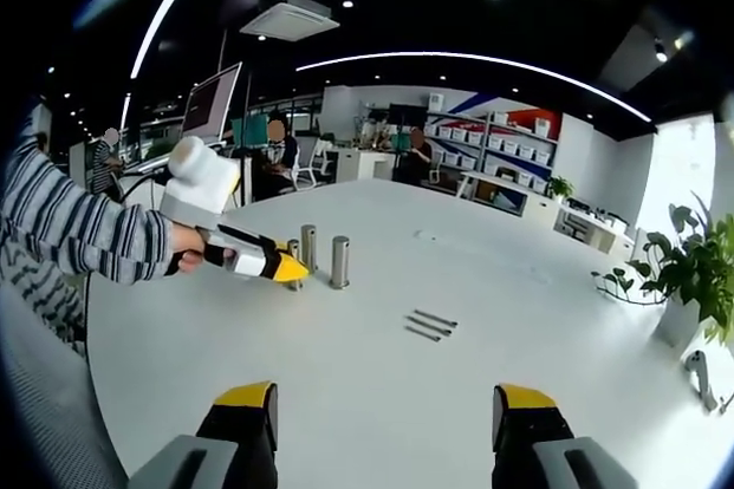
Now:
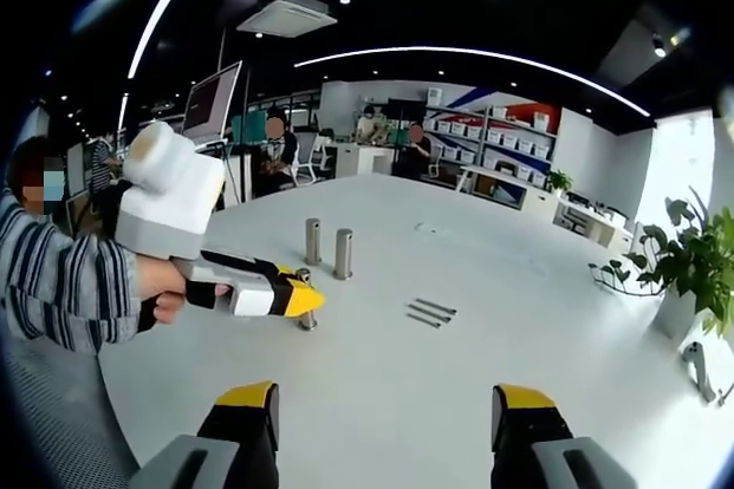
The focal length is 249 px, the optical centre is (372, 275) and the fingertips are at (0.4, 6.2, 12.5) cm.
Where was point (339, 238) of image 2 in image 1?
[336, 245]
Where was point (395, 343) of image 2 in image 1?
[392, 356]
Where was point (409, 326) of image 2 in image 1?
[408, 339]
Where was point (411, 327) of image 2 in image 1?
[410, 340]
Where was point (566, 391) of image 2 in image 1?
[568, 401]
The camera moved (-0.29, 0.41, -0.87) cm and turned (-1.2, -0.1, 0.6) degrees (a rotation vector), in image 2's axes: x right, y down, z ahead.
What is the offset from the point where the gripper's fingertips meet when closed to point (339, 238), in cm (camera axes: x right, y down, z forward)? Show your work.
Same point in image 1: (336, 245)
Lens distortion: small
With the camera's turn undone = (336, 245) rotated by (1.2, 0.1, -0.6) degrees = (336, 240)
Parallax in x = 336 − 339 = -3 px, too small to triangulate
Depth ≈ 29.8 cm
Right of the camera ≈ -4.0 cm
Down from the camera ≈ -4.6 cm
Offset = (right, down, depth) − fingertips = (-4.0, -4.6, 29.8) − (0.4, 6.2, 12.5) = (-4.4, -10.8, 17.3) cm
Would the fingertips close on that exact spot? no
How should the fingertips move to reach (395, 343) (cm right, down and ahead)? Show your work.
Same point in image 1: (392, 356)
Lens distortion: small
With the camera's turn undone = (392, 356) rotated by (1.2, 0.1, -0.6) degrees = (393, 350)
Parallax in y = 350 − 343 = 7 px, too small to triangulate
Depth ≈ 23.8 cm
Right of the camera = (x − centre x) × depth / focal length = (395 − 372) × 23.8 / 249 = 2.2 cm
Down from the camera = (y − centre y) × depth / focal length = (343 − 275) × 23.8 / 249 = 6.5 cm
Offset = (right, down, depth) − fingertips = (2.2, 6.5, 23.8) − (0.4, 6.2, 12.5) = (1.8, 0.3, 11.3) cm
Would the fingertips close on that exact spot? no
